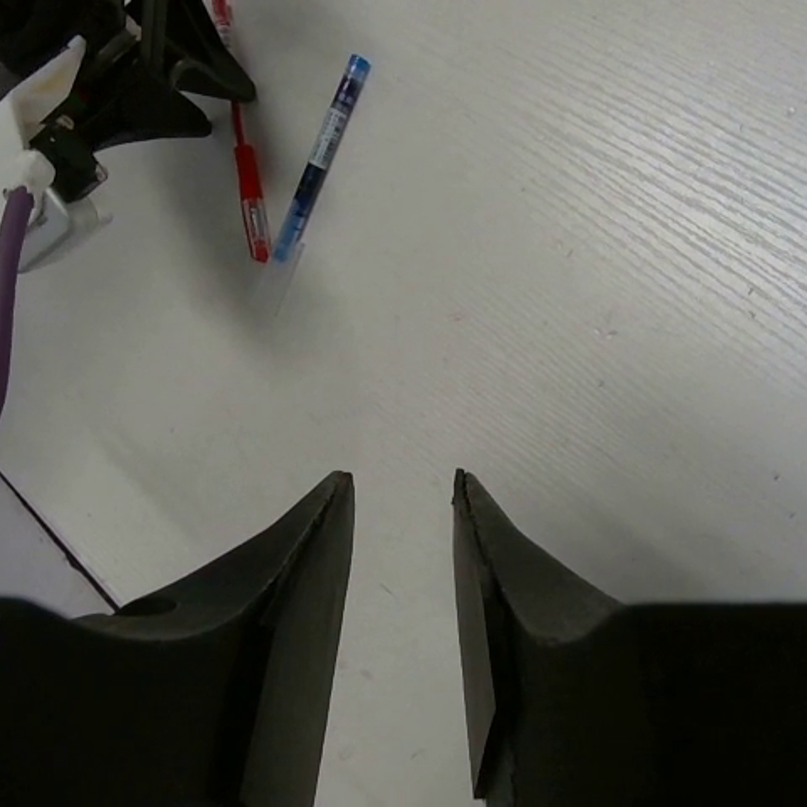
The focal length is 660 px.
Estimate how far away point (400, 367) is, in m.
0.34
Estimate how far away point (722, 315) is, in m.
0.28
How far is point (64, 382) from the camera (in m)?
0.45
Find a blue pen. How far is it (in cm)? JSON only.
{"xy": [313, 180], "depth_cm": 34.9}
